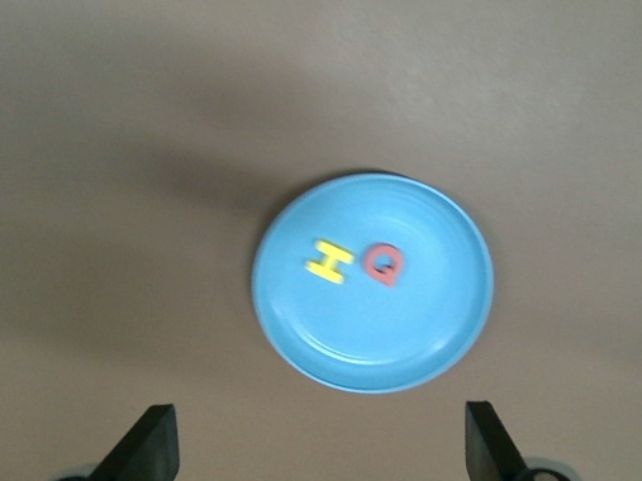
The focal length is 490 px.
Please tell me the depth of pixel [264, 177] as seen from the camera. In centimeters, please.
41cm or so.
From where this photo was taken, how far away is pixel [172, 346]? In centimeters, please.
Around 46cm.
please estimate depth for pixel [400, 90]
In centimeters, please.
Pixel [400, 90] sits about 38cm away.
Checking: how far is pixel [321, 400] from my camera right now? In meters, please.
Close to 0.47m.
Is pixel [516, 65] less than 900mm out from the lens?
Yes
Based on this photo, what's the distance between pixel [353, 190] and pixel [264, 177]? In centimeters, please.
It comes to 7cm.
